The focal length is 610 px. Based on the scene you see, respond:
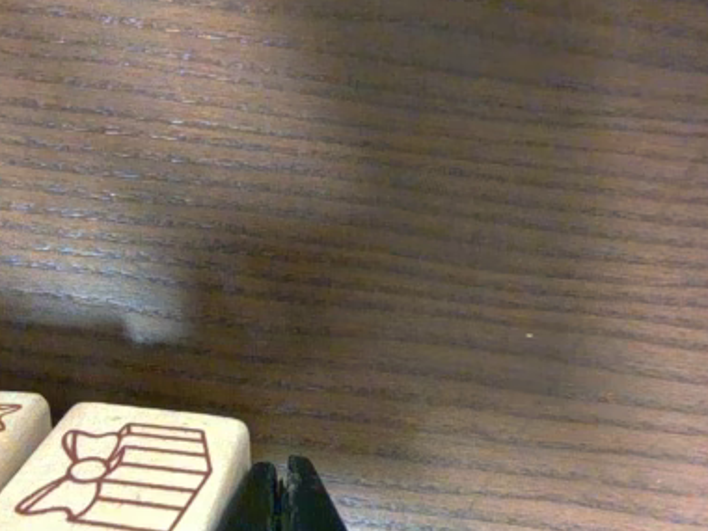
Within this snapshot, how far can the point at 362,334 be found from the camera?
0.11 metres

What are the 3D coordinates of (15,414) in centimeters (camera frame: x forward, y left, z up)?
(8.7, 5.3, -2.3)

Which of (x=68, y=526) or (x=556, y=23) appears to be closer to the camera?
(x=68, y=526)

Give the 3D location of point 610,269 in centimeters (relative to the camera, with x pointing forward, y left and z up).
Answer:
(11.8, -4.6, -0.1)

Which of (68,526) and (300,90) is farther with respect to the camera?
(300,90)

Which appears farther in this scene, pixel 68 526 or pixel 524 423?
pixel 524 423

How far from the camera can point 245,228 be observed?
0.11 meters

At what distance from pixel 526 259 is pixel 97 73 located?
8.5 centimetres

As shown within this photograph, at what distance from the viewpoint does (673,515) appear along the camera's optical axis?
0.398 feet

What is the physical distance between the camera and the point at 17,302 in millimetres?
102

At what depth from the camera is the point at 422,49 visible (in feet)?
0.37

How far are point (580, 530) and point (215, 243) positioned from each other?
3.43 inches

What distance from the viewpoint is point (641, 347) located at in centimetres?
12.0

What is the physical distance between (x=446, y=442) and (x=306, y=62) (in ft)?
0.24

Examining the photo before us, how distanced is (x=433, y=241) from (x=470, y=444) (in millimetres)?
38

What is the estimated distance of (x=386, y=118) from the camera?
0.11 m

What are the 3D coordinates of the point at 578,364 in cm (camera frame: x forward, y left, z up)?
(11.8, -4.1, -1.8)

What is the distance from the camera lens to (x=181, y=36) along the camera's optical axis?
106 millimetres

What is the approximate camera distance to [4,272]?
0.335 ft

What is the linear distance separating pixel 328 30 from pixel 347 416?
7.0 cm
